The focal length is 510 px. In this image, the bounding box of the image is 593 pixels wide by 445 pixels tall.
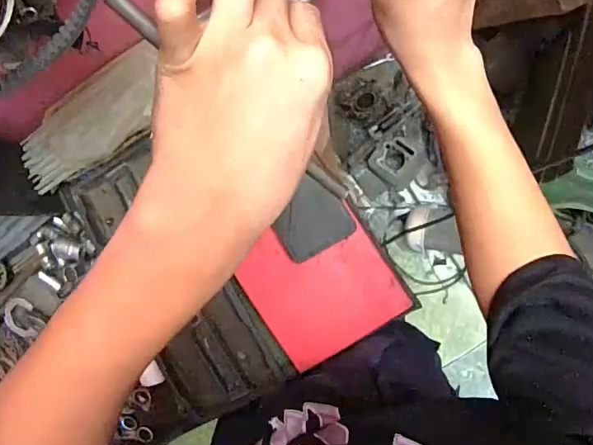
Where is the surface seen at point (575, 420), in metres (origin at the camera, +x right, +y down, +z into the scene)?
(0.164, 0.129, 0.263)

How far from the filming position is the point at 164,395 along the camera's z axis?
698 millimetres

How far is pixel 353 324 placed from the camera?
65.3 centimetres

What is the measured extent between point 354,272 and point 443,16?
0.390 m

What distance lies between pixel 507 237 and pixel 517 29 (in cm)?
110.8

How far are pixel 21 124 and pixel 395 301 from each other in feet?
1.917

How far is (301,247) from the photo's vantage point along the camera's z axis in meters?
0.620

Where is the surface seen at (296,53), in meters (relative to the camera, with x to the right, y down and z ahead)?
(-0.001, -0.073, 0.213)

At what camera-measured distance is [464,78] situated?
0.335m

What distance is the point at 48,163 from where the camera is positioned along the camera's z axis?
66.5 cm

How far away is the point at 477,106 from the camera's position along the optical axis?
0.338m

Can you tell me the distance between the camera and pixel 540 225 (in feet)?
1.155

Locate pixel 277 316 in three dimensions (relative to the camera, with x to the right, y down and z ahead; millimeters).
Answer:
(-27, 124, 669)

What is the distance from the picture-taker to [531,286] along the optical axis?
0.343 m

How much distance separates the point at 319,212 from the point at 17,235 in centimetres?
45.7

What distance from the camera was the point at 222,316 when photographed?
2.267ft
